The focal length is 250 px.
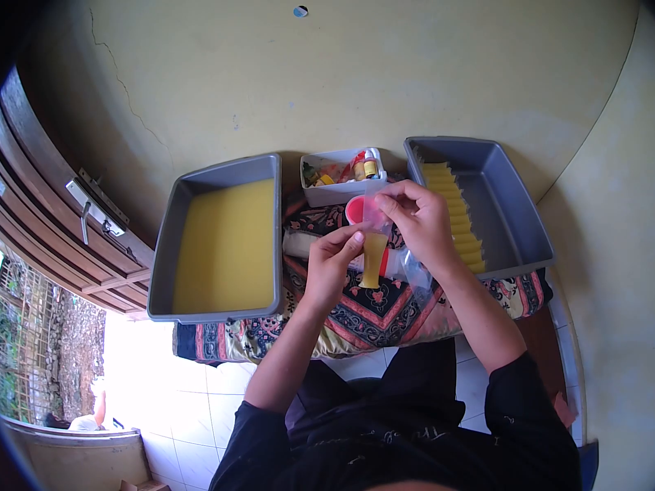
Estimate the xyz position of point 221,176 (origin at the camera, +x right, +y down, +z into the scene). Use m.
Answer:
(-0.273, -0.177, 0.584)

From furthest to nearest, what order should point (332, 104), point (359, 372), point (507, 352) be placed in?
point (359, 372)
point (332, 104)
point (507, 352)

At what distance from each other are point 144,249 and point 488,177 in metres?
1.12

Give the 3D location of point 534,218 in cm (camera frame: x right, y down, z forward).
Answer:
(50.9, -7.3, 46.3)

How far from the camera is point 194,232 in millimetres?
561

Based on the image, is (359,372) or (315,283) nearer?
(315,283)

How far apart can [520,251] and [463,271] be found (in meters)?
0.41

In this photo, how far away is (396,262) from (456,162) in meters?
0.36

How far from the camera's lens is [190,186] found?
60.0 centimetres

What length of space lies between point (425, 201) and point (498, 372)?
0.970ft

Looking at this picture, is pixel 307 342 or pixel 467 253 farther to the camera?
pixel 467 253

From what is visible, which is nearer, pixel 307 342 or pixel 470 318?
pixel 470 318

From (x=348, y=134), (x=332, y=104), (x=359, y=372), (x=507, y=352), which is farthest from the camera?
(x=359, y=372)

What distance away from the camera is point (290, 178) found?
664 millimetres

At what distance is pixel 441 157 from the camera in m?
0.60

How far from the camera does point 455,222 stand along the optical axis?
53.6 cm

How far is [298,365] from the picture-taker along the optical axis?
351mm

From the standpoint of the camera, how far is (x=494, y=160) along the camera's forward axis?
0.58 meters

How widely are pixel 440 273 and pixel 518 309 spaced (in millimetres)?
395

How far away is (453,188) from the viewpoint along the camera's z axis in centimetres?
56.6

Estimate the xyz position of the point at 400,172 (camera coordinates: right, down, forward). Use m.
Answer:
(0.203, -0.207, 0.666)

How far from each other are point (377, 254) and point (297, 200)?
342mm

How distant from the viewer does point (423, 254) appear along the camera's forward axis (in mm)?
278
